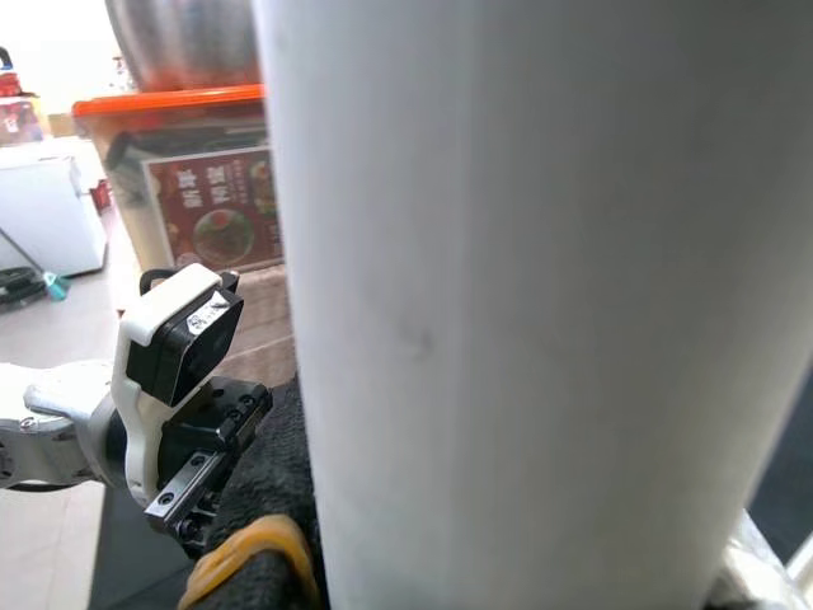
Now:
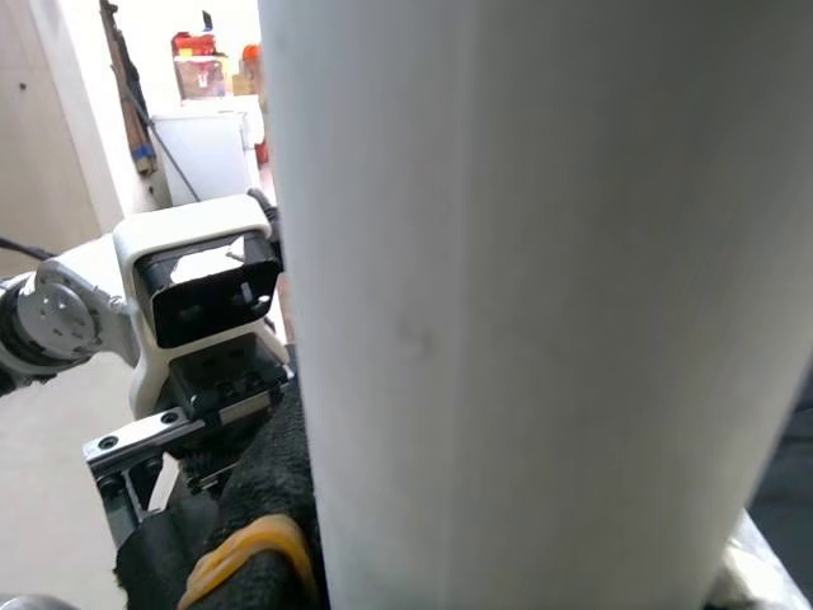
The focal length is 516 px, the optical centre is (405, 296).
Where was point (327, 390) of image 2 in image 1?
on the gripper
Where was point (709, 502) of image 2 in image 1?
on the gripper
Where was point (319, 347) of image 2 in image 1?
on the gripper
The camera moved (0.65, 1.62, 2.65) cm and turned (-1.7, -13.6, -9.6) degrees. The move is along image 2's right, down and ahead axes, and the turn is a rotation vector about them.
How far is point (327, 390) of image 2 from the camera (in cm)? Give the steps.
Match in image 1: it moves with the camera, so can't triangulate
Depth by eye ≈ 6.2 cm
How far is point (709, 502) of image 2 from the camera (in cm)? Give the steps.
Match in image 1: it moves with the camera, so can't triangulate
Depth by eye ≈ 6.0 cm
